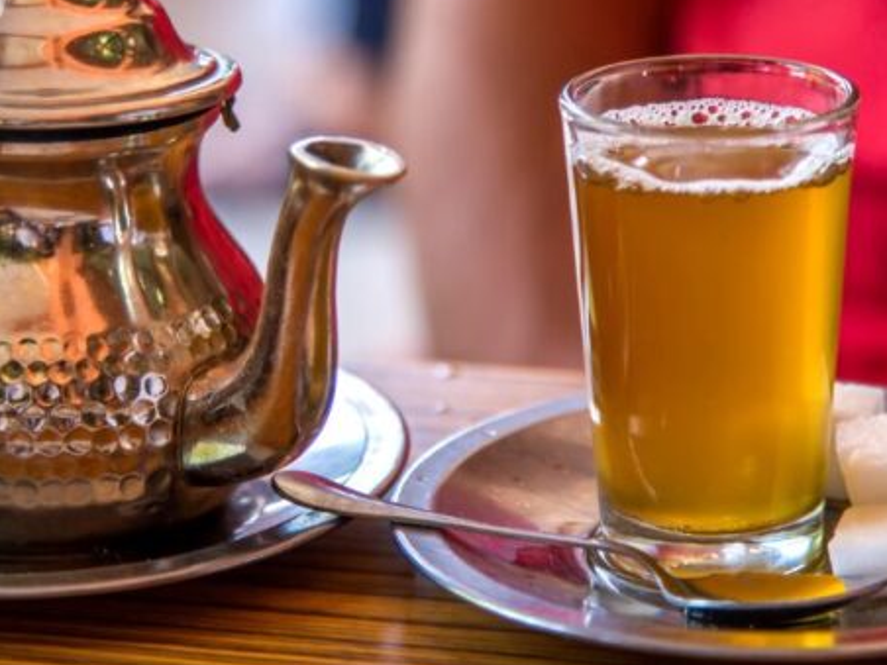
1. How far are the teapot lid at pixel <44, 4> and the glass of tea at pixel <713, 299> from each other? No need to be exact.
Approximately 14 centimetres.
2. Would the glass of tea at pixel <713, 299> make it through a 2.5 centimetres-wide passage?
No.
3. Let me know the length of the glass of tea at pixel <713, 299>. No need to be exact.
Approximately 10 centimetres.
